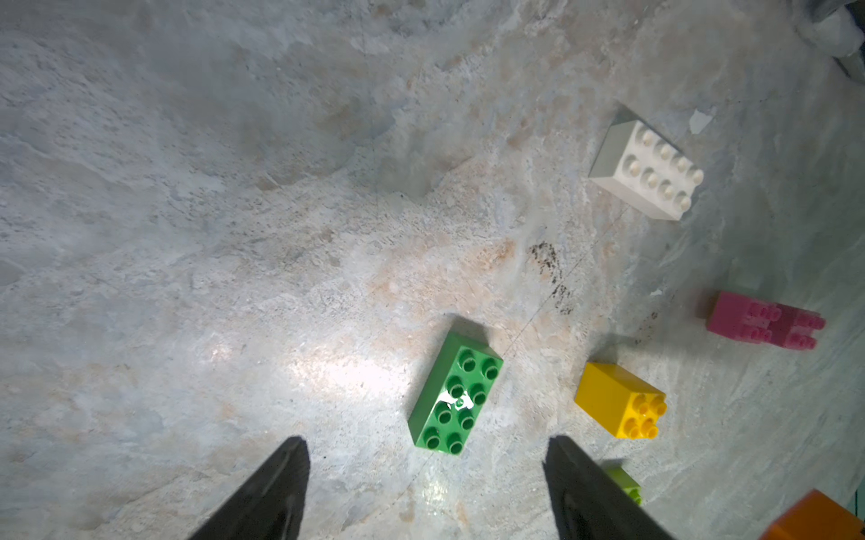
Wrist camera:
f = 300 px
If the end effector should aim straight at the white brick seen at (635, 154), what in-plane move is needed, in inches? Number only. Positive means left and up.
[-4.7, 2.7]
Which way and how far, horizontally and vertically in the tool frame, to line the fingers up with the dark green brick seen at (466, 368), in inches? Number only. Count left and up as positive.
[-0.9, -1.4]
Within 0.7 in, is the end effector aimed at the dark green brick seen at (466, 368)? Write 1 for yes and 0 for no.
0
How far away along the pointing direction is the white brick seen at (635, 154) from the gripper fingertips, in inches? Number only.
4.8
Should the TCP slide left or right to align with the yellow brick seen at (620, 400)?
right
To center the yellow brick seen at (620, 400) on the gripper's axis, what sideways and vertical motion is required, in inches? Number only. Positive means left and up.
[-5.0, -2.8]
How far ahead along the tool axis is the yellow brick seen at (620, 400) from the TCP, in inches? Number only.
3.2
